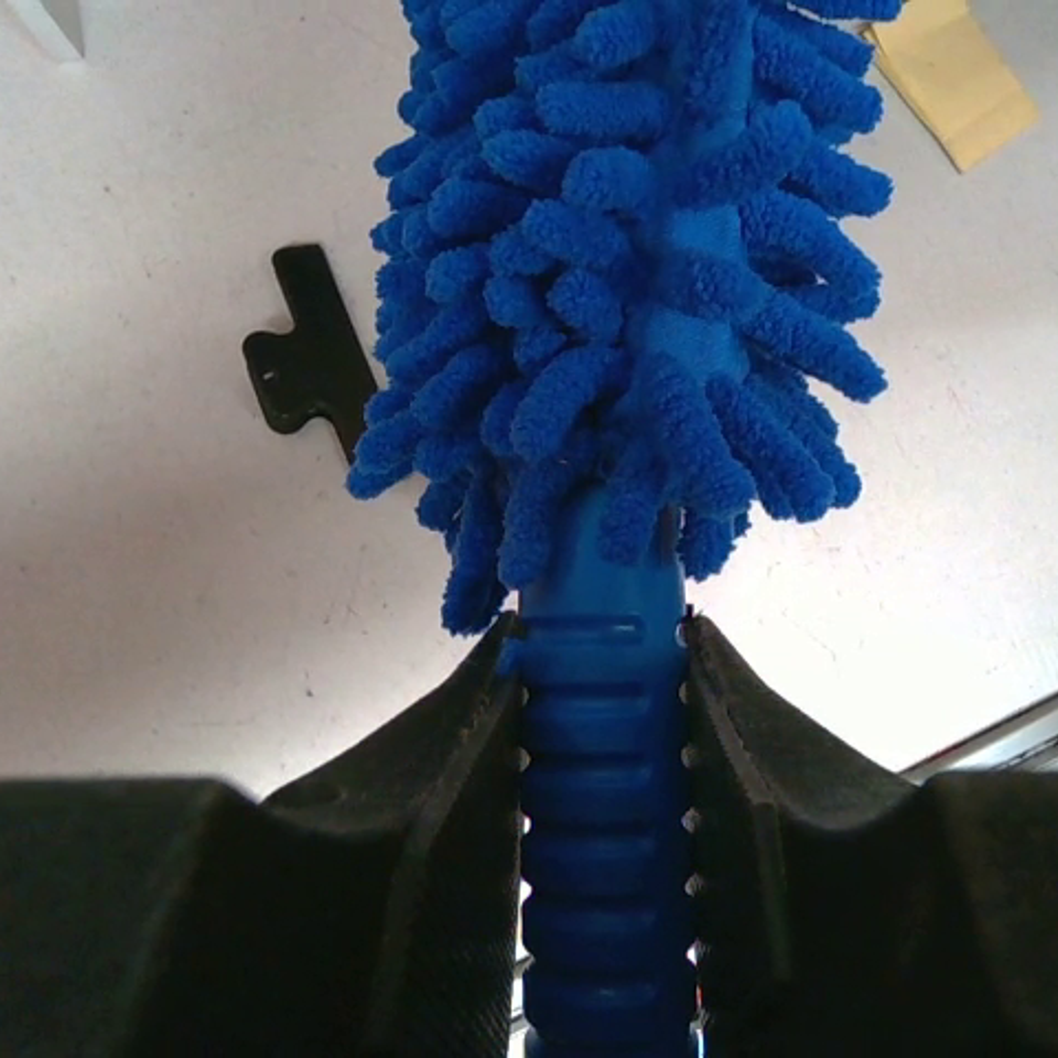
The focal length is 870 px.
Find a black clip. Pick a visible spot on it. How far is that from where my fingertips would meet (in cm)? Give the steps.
Where the fingertips would meet: at (605, 632), depth ≈ 14.9 cm
Black clip: at (309, 373), depth ≈ 32.8 cm
Ahead = object depth - fingertip depth = 32.8 - 14.9 = 17.9 cm
Right of the fingertips ≈ -11.5 cm
Down from the fingertips ≈ -7.7 cm
Straight-line distance = √(ahead² + right² + down²) = √(17.9² + (-11.5)² + (-7.7)²) = 22.6 cm
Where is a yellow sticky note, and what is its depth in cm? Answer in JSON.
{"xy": [935, 54], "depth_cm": 38.4}
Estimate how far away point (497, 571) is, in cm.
12.8
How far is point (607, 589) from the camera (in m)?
0.12
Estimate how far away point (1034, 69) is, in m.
0.40
